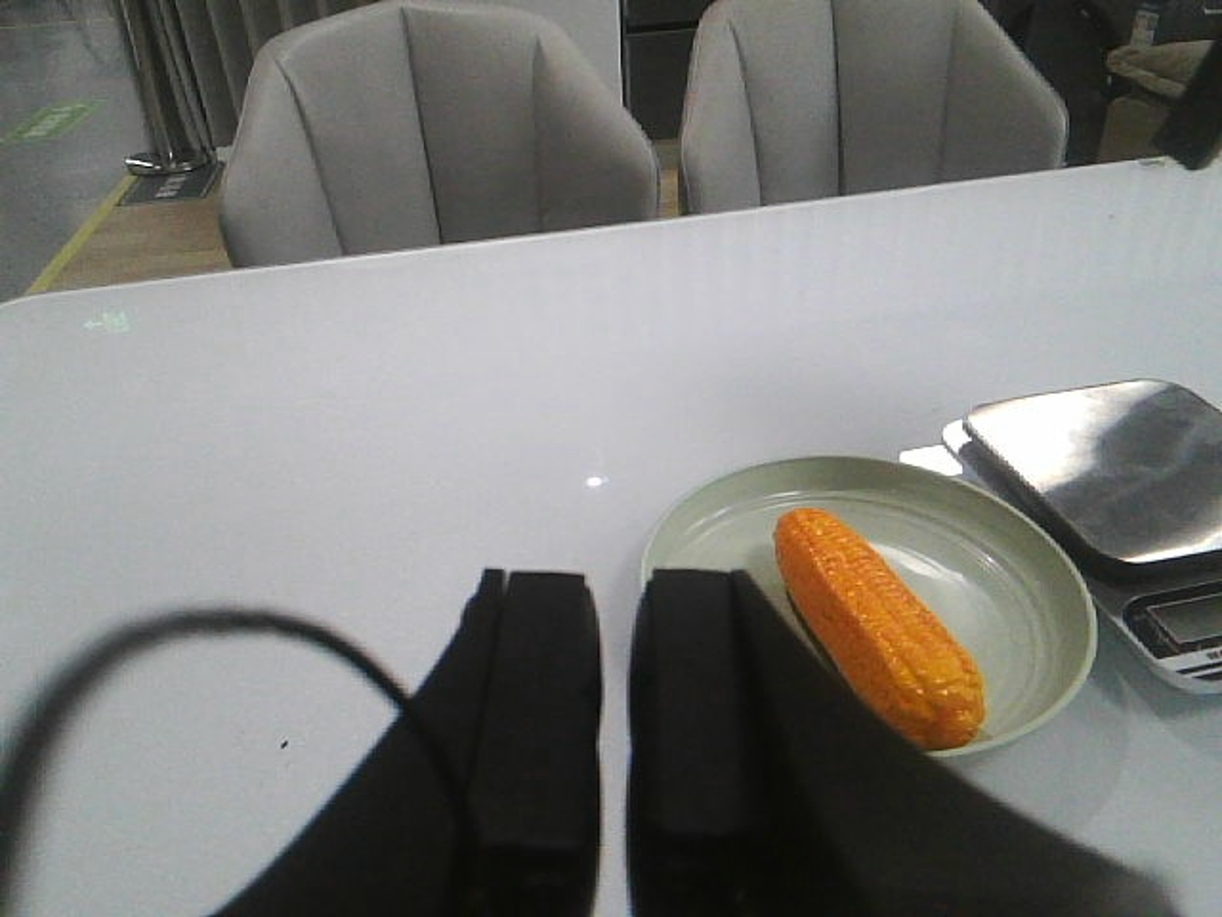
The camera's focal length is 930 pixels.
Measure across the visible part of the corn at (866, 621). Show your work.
Physical size: about 12.9 cm
Opposite edges: (777, 524), (970, 736)
Apparent size = sqrt((970 - 777)^2 + (736 - 524)^2) = 287 px
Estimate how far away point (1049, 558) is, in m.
0.435
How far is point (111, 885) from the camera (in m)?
0.352
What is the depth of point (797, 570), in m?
0.428
